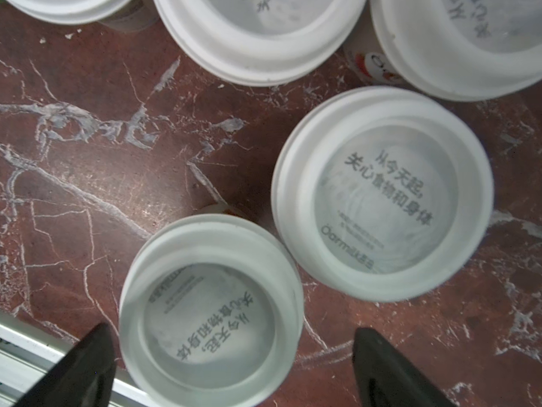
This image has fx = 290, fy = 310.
### For a two-finger grasp, how wide is the neighbour cup, in inches? Digits only.
2.8

